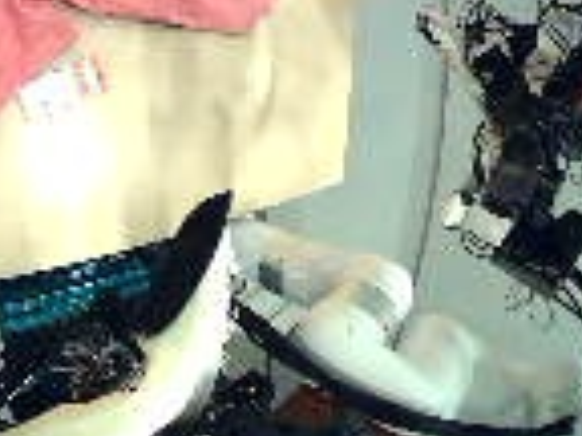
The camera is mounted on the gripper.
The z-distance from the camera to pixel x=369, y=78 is 1.06 m.
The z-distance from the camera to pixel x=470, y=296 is 1.12 m.
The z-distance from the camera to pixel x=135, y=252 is 0.42 m.
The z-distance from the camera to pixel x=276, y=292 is 0.45 m.
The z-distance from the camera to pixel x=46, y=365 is 0.36 m.
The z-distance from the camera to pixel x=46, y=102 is 0.22 m.
